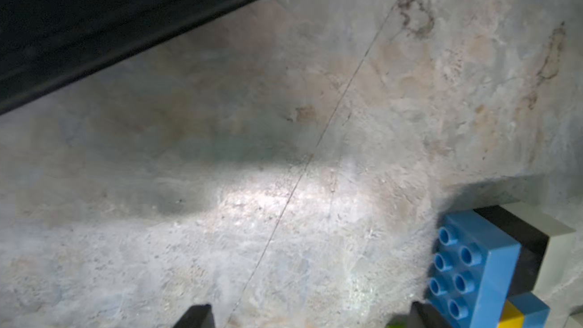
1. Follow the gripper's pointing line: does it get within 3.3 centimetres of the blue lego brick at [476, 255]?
Nope
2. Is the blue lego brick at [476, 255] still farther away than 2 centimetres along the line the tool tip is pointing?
Yep
